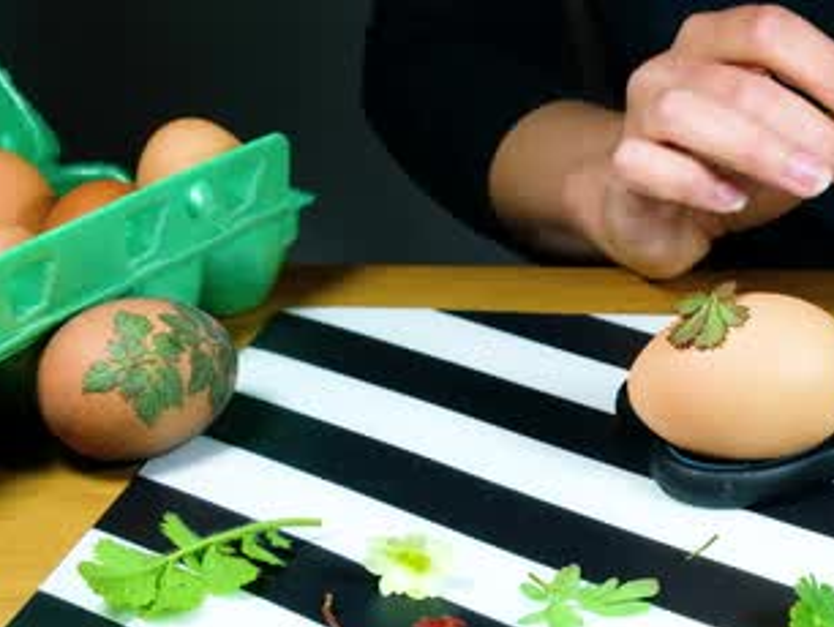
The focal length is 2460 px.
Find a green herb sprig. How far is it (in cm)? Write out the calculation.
Location: (183, 565)
Edges: (91, 587), (320, 522)
Apparent size = √((320 − 91)² + (587 − 522)²) = 238 px
Actual size ≈ 5.5 cm
Distance from the camera = focal length × actual size / apparent size = 2460 × 5.5 / 238 = 56.8 cm
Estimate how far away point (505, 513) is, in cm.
59.9
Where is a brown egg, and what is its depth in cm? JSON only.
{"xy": [750, 383], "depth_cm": 57.6}
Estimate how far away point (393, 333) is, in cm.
68.2
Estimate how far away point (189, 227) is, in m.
0.655
